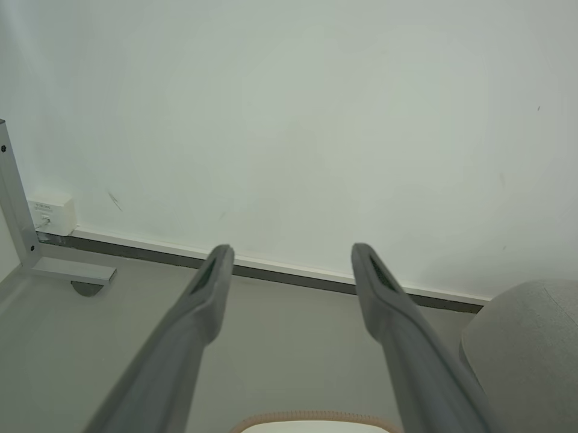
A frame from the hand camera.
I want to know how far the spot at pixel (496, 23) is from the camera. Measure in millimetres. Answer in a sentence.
I'd say 483 millimeters.
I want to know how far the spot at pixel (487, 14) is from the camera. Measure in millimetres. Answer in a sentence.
I'd say 476 millimeters.
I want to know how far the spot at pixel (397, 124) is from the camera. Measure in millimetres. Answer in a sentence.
I'd say 578 millimeters.
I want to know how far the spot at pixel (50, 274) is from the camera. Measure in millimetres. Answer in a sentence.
I'd say 558 millimeters.
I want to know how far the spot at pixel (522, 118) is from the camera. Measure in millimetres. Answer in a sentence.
I'd say 578 millimeters.
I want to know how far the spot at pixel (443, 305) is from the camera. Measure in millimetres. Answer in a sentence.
I'd say 865 millimeters.
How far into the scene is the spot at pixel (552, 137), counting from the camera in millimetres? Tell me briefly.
Roughly 603 millimeters.
